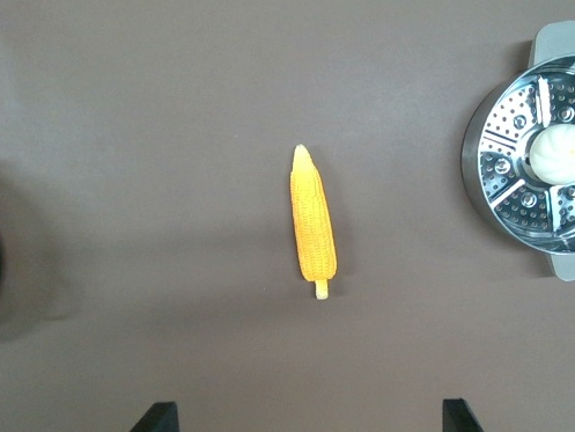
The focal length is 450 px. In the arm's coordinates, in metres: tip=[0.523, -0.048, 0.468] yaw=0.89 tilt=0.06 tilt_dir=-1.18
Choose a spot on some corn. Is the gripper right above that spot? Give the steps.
Corn: at (314, 236)
Spot straight below the gripper: (340, 229)
Gap right in the picture: about -0.033 m
Gap up in the picture: about -0.004 m
Picture right, in the arm's axes = (cos(yaw), sin(yaw)) = (cos(0.89), sin(0.89)) = (0.629, 0.777)
Picture up, in the arm's axes = (-sin(yaw), cos(yaw)) = (-0.777, 0.629)
Move = gap right * picture right + gap up * picture up = -0.033 * (0.629, 0.777) + (-0.004) * (-0.777, 0.629) = (-0.018, -0.028) m
Target = tip + move = (0.523, -0.048) + (-0.018, -0.028) = (0.505, -0.076) m
Length of the move = sqrt((-0.018)^2 + (-0.028)^2) = 0.033 m
Lined up (within 0.02 m)? 0.033 >= 0.02, so no
